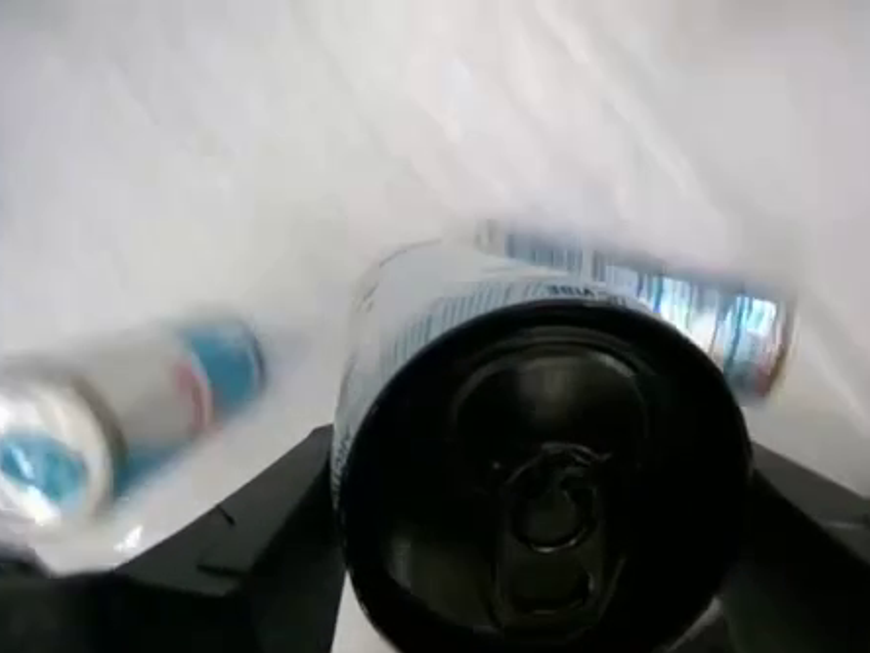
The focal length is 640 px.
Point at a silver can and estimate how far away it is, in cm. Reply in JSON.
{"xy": [63, 427], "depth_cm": 18.2}
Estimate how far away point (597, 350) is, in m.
0.082
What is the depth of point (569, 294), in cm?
7.9
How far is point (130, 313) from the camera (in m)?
0.310
